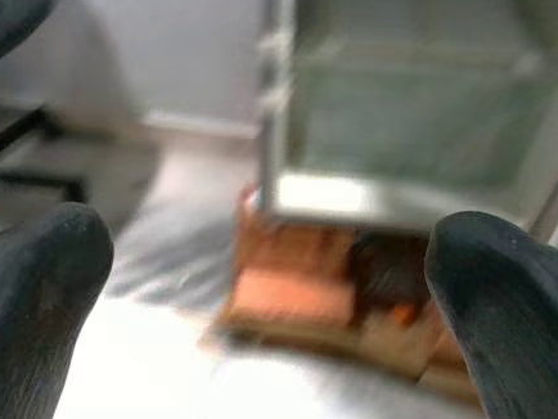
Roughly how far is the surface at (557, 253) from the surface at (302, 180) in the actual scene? Around 82.8 centimeters
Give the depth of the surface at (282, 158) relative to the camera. Around 84.0 centimeters
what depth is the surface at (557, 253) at Around 7.9 centimeters
